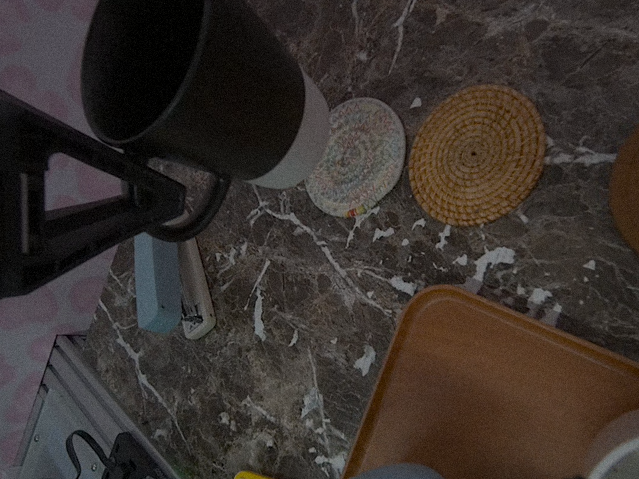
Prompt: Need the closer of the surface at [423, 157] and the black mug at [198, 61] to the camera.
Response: The black mug at [198, 61]

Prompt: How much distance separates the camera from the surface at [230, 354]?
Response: 0.422 metres

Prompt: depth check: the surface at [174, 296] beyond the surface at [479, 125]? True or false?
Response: True

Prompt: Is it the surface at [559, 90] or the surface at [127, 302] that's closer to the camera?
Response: The surface at [559, 90]

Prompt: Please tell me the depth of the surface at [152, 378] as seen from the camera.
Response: 0.489 metres

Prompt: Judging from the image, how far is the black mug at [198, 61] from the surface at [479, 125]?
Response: 0.220 metres

